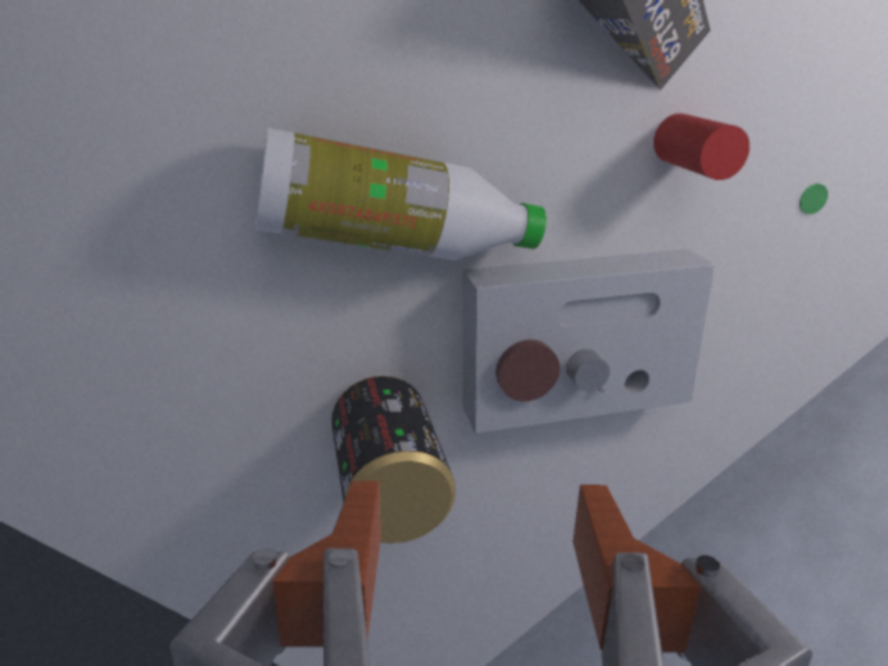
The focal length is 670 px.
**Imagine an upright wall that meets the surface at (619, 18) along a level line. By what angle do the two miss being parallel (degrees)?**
About 0 degrees.

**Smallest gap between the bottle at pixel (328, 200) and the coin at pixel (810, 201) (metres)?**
About 0.233 meters.

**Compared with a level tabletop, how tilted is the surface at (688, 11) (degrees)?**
About 35 degrees.

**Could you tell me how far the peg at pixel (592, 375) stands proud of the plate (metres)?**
About 0.017 meters.

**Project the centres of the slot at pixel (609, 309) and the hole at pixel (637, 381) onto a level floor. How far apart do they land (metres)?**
About 0.072 meters.

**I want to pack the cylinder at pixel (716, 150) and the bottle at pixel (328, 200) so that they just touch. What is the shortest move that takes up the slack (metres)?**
About 0.101 meters.

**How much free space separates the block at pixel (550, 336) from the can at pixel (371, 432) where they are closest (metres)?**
About 0.033 meters.

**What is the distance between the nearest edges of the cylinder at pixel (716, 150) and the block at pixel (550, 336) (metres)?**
About 0.069 meters.

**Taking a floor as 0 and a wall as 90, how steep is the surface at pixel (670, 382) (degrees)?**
About 0 degrees.

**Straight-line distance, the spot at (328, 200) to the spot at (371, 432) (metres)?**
About 0.156 meters.

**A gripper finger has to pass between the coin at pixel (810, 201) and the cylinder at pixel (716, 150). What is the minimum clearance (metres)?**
About 0.111 meters.

